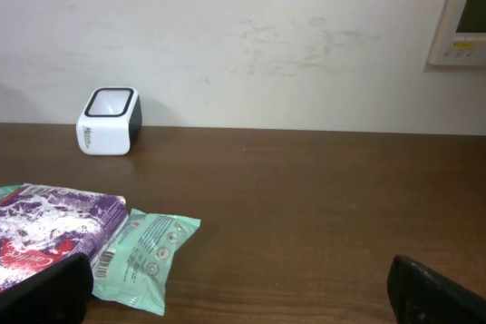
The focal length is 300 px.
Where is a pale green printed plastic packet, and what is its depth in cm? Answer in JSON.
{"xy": [133, 264], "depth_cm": 25.9}
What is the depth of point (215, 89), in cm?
58.8
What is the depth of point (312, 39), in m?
0.532
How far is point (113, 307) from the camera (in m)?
0.271
